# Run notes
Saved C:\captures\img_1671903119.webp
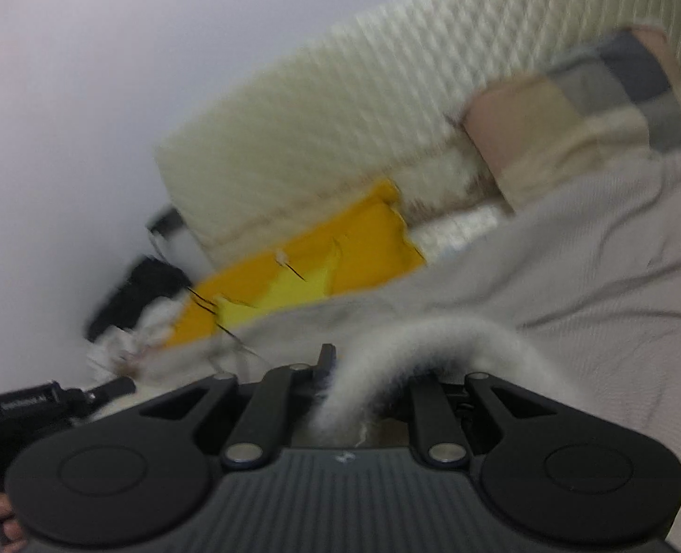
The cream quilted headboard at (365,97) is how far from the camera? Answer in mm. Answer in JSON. {"estimate_mm": 767}
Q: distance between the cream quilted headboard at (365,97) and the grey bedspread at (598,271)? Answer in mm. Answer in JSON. {"estimate_mm": 657}
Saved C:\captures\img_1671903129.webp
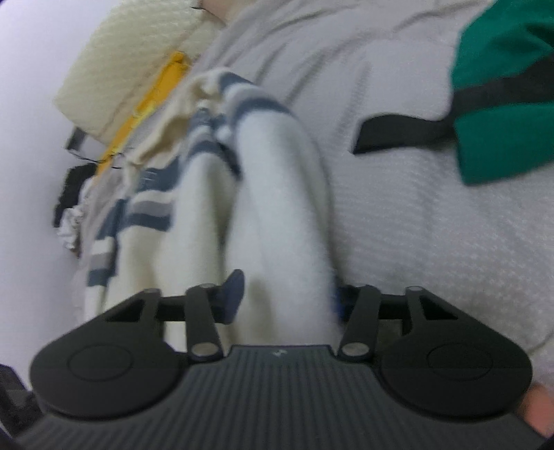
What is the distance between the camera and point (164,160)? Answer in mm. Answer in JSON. {"estimate_mm": 440}
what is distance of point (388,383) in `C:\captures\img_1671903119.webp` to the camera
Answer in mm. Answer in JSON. {"estimate_mm": 93}
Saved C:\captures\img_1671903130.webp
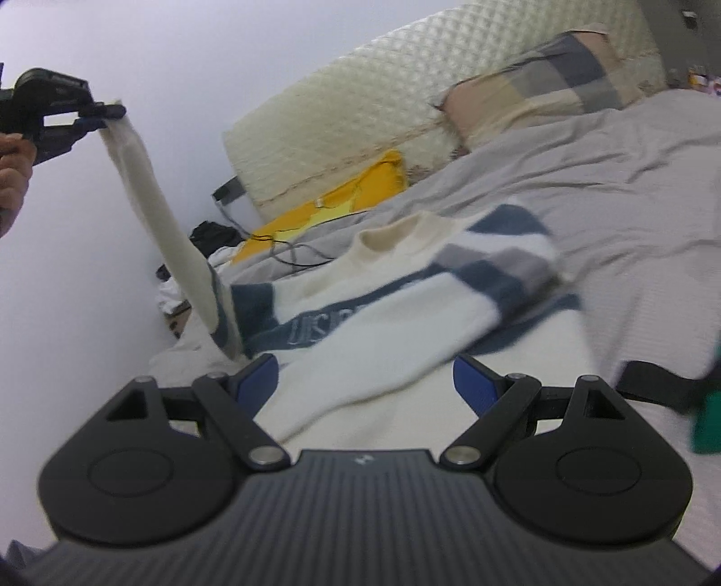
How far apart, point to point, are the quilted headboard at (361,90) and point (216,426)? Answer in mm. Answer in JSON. {"estimate_mm": 1174}
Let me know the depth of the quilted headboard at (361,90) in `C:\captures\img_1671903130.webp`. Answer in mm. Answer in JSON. {"estimate_mm": 1021}
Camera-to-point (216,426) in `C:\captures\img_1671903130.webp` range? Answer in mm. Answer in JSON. {"estimate_mm": 66}
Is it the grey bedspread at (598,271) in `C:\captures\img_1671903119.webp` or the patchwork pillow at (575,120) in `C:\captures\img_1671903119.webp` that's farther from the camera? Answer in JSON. {"estimate": "patchwork pillow"}
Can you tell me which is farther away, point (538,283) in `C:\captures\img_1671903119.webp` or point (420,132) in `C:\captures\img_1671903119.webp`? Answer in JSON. {"estimate": "point (420,132) in `C:\\captures\\img_1671903119.webp`"}
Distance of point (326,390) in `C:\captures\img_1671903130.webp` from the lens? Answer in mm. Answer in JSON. {"estimate_mm": 344}
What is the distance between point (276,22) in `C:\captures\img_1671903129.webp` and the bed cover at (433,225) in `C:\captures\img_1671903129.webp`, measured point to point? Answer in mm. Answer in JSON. {"estimate_mm": 588}
